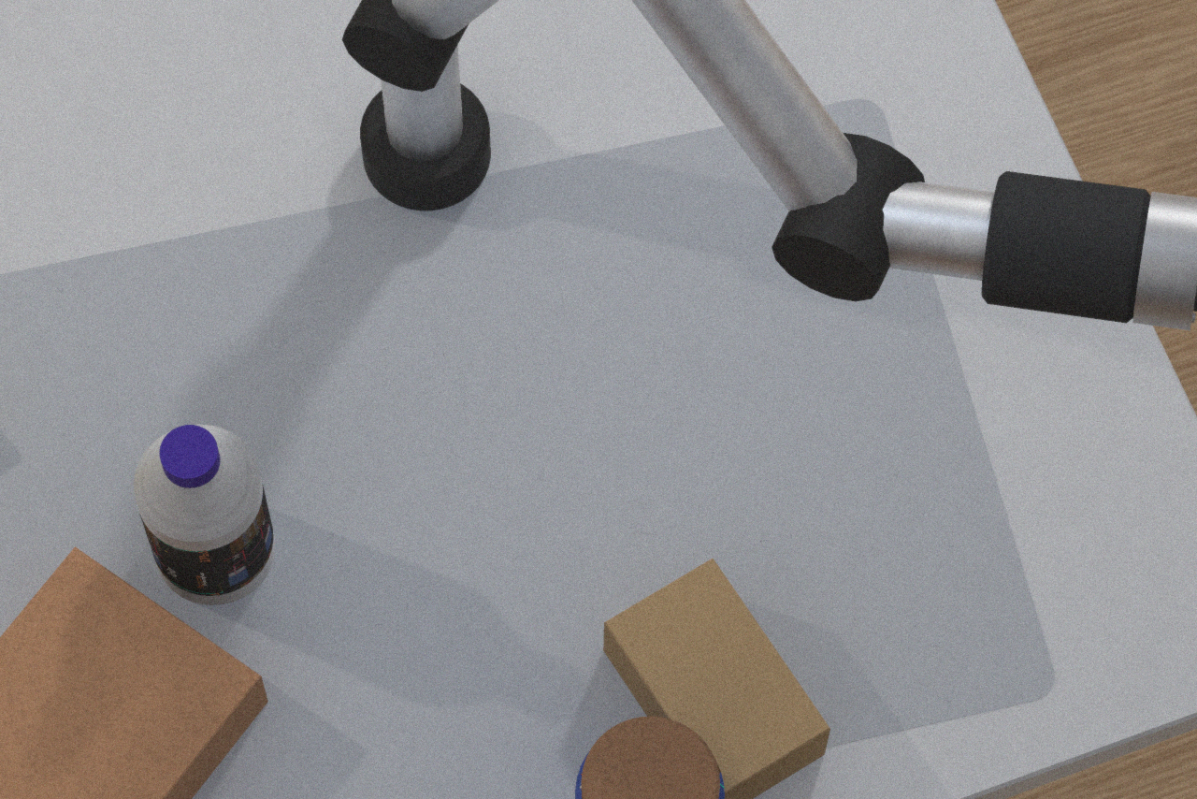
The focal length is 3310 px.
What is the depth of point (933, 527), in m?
1.834
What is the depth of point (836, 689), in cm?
179.6
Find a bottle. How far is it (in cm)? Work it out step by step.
Position in the image: (205, 514)
Edges: (145, 529), (265, 499)
Size in pixels = √((265 − 145)² + (529 − 499)²) = 124 px
Actual size ≈ 6.5 cm
Distance from the camera = focal length × actual size / size in pixels = 3310 × 6.5 / 124 = 173.5 cm
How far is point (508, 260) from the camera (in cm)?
189.7
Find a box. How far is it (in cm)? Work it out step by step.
Position in the image: (717, 679)
Edges: (651, 594), (779, 782)
Size in pixels = √((779 − 651)² + (782 − 594)²) = 227 px
Actual size ≈ 12.0 cm
Distance from the camera = focal length × actual size / size in pixels = 3310 × 12.0 / 227 = 175.0 cm
